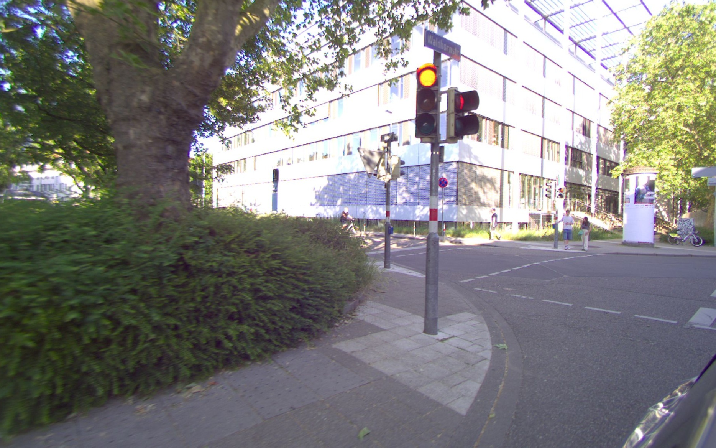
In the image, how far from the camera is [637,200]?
2042cm

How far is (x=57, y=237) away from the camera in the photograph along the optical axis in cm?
279

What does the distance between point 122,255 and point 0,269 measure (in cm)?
70

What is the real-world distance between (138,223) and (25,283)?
3.11 ft

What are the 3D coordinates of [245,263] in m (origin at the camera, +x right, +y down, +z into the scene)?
(-1.02, 0.35, 3.46)

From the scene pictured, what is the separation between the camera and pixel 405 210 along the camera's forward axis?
103ft

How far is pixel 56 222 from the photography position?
2932 mm

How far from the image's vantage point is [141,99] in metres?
3.46

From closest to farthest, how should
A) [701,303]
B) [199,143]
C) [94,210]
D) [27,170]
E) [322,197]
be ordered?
[27,170]
[94,210]
[701,303]
[199,143]
[322,197]

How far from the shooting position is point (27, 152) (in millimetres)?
2488

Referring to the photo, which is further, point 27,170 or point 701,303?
point 701,303

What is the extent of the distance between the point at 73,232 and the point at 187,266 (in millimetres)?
916

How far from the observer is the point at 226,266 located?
3307 mm

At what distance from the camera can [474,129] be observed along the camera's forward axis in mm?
4500

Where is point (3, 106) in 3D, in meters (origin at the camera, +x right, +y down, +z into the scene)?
(-9.35, -2.98, 9.95)

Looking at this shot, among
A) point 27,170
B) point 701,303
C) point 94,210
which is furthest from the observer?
point 701,303

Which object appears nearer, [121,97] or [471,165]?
[121,97]

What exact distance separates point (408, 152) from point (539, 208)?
14987 mm

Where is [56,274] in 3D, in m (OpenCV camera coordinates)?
(-2.03, 0.33, 2.55)

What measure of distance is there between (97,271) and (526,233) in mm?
23299

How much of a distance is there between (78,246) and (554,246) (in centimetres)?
1960

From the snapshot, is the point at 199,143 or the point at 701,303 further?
the point at 199,143

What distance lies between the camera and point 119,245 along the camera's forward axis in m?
2.91
